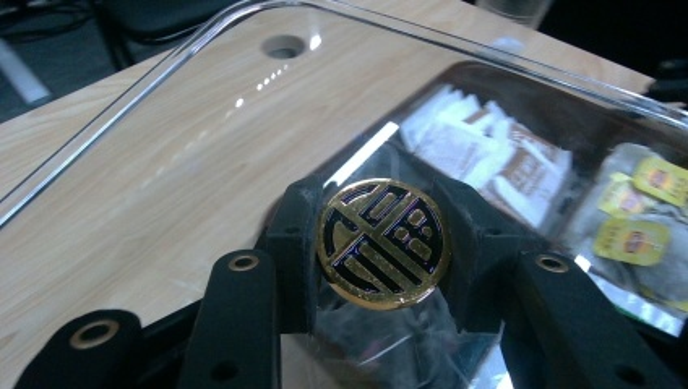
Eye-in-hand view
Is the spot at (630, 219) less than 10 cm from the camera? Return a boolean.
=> false
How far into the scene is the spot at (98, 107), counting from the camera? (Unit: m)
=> 0.324 m
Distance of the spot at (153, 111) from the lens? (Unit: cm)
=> 32.4 cm
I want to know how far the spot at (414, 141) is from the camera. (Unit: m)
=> 0.264 m
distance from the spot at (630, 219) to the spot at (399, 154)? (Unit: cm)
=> 14.5 cm
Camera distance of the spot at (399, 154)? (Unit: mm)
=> 232 mm
